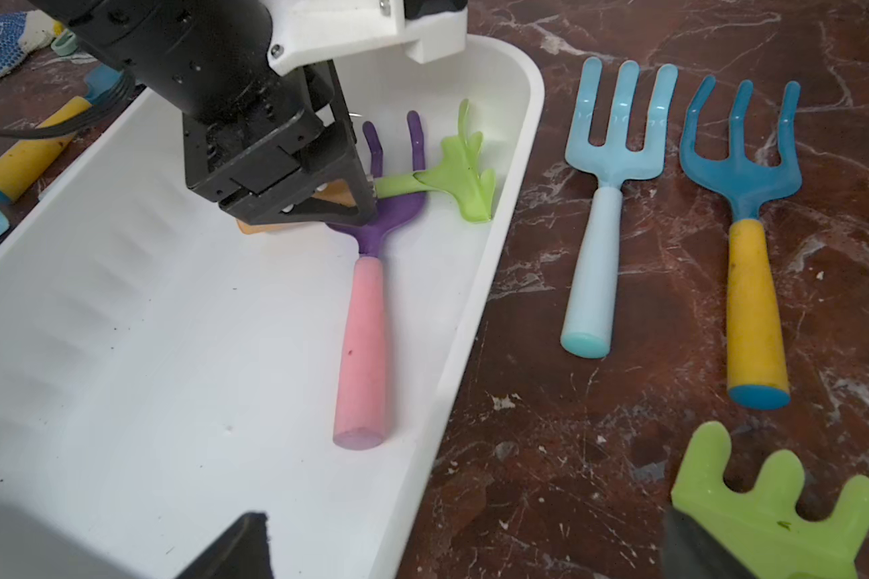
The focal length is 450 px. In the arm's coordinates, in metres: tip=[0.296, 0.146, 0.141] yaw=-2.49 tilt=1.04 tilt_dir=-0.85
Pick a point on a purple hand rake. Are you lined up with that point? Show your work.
Purple hand rake: at (364, 322)
Spot straight below the gripper: (495, 563)
Gap right in the picture ≈ -0.067 m
Gap up in the picture ≈ 0.105 m
Picture right, in the arm's axes = (cos(yaw), sin(yaw)) = (cos(-2.49), sin(-2.49)) = (-0.795, -0.606)
Picture up, in the arm's axes = (-sin(yaw), cos(yaw)) = (0.606, -0.795)
Move = gap right · picture right + gap up · picture up = -0.067 · (-0.795, -0.606) + 0.105 · (0.606, -0.795) = (0.117, -0.043) m
Target = tip + move = (0.296, 0.146) + (0.117, -0.043) = (0.413, 0.103) m
Length of the move = √(0.117² + (-0.043)²) = 0.125 m
Lined up (within 0.02 m)? 0.125 ≥ 0.02, so no
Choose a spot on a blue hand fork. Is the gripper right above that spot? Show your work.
Blue hand fork: at (750, 285)
Spot straight below the gripper: (495, 563)
Gap right in the picture ≈ 0.141 m
Gap up in the picture ≈ 0.117 m
Picture right, in the arm's axes = (cos(yaw), sin(yaw)) = (cos(-2.49), sin(-2.49)) = (-0.795, -0.606)
Picture up, in the arm's axes = (-sin(yaw), cos(yaw)) = (0.606, -0.795)
Move = gap right · picture right + gap up · picture up = 0.141 · (-0.795, -0.606) + 0.117 · (0.606, -0.795) = (-0.041, -0.178) m
Target = tip + move = (0.296, 0.146) + (-0.041, -0.178) = (0.255, -0.032) m
Length of the move = √((-0.041)² + (-0.178)²) = 0.183 m
Lined up (within 0.02 m)? 0.183 ≥ 0.02, so no
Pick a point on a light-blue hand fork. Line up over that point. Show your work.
Light-blue hand fork: at (604, 194)
Spot straight below the gripper: (495, 563)
Gap right in the picture ≈ 0.075 m
Gap up in the picture ≈ 0.183 m
Picture right, in the arm's axes = (cos(yaw), sin(yaw)) = (cos(-2.49), sin(-2.49)) = (-0.795, -0.606)
Picture up, in the arm's axes = (-sin(yaw), cos(yaw)) = (0.606, -0.795)
Move = gap right · picture right + gap up · picture up = 0.075 · (-0.795, -0.606) + 0.183 · (0.606, -0.795) = (0.051, -0.191) m
Target = tip + move = (0.296, 0.146) + (0.051, -0.191) = (0.347, -0.045) m
Length of the move = √(0.051² + (-0.191)²) = 0.198 m
Already lined up (within 0.02 m)? 0.198 ≥ 0.02, so no
